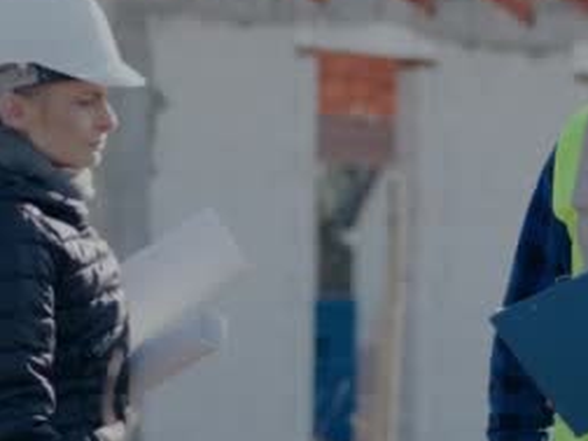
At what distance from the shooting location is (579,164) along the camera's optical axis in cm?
440

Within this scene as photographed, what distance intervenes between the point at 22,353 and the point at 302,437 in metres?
10.3

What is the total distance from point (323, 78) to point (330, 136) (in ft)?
3.81

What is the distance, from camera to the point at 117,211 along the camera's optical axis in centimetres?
1310

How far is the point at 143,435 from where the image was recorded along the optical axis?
522 inches

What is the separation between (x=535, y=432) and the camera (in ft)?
14.8

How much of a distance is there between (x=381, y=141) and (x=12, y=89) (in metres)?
16.0

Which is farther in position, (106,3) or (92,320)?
(106,3)

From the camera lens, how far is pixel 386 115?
19683 mm

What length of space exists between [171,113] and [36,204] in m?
9.51

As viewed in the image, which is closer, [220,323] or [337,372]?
[220,323]

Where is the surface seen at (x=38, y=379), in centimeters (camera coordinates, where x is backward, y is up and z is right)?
(-370, -21, -33)

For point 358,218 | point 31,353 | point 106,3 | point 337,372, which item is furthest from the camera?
point 358,218

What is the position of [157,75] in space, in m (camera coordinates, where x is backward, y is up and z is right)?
(-13.26, 0.67, -0.63)

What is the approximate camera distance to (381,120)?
782 inches

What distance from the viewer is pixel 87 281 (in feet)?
12.6

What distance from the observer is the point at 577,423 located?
3805 millimetres

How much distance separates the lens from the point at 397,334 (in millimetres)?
11852

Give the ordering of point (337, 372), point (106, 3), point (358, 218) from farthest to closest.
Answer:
1. point (358, 218)
2. point (337, 372)
3. point (106, 3)

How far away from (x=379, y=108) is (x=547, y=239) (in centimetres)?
1497

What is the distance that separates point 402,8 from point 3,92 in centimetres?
1029

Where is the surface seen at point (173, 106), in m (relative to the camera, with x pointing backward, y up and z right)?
(-13.34, 0.53, -0.56)
